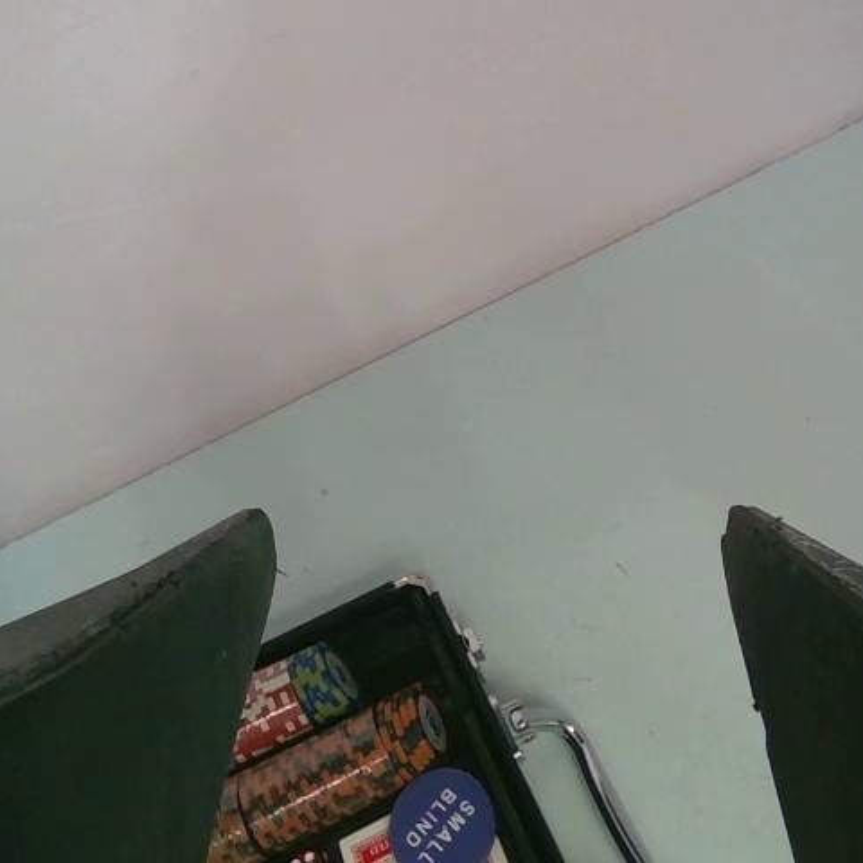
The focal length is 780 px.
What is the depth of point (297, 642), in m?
0.394
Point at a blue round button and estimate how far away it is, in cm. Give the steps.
Position in the image: (441, 817)
Edge pixels: (392, 815), (493, 815)
Span in pixels = 493 − 392 = 101 px
Actual span ≈ 4.5 cm
Distance = focal length × actual span / span in pixels = 780 × 4.5 / 101 = 34.8 cm
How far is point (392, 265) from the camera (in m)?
0.525
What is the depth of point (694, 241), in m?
0.591
